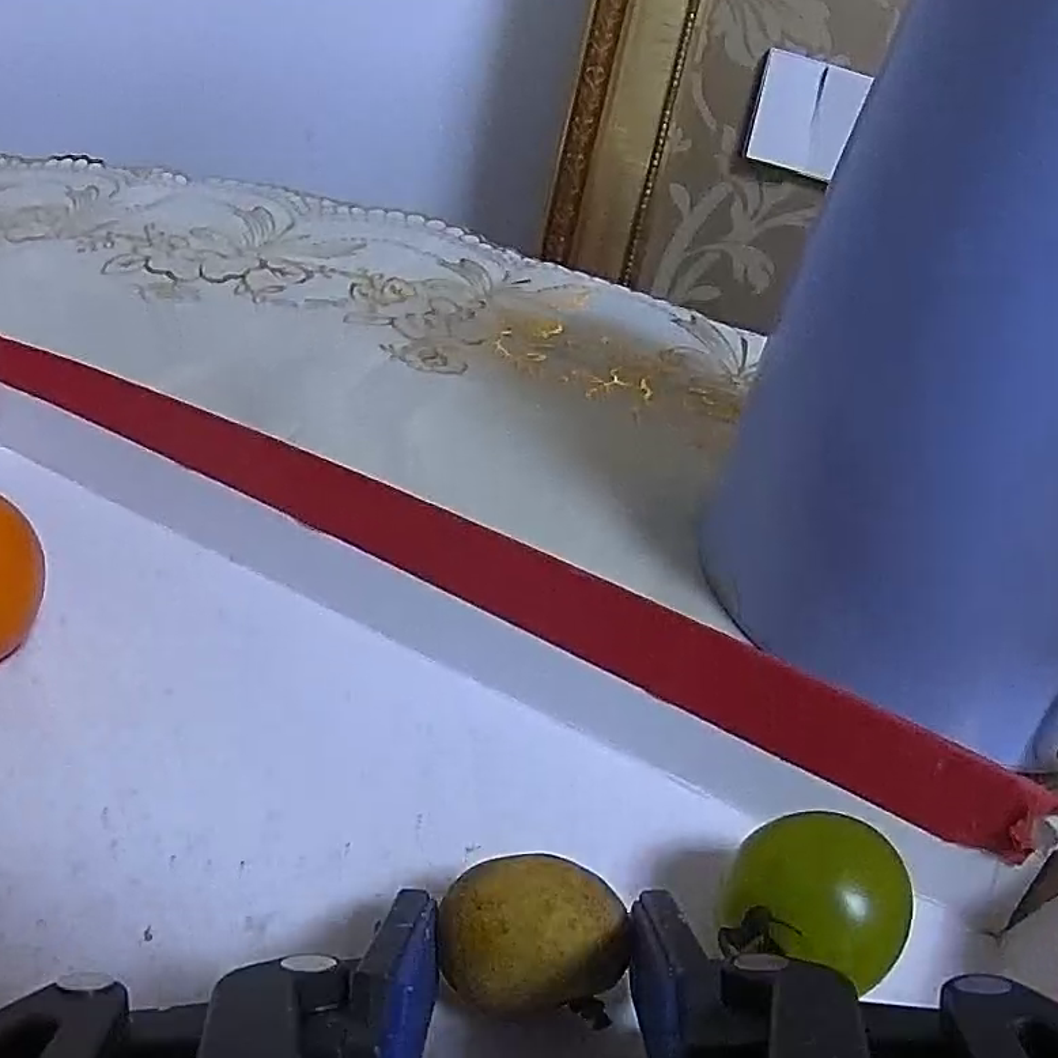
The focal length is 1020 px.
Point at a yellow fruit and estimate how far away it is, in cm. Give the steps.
Location: (532, 934)
Opposite edges: (521, 854), (543, 1010)
Size in pixels = sqrt((543 - 521)**2 + (1010 - 854)**2) = 158 px
Actual size ~ 2.2 cm
Distance from the camera = focal length * actual size / size in pixels = 1020 * 2.2 / 158 = 14.2 cm
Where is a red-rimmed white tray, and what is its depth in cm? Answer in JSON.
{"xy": [290, 690], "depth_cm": 21.6}
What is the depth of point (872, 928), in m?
0.16
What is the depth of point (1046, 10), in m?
0.16
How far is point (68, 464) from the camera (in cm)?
26.3
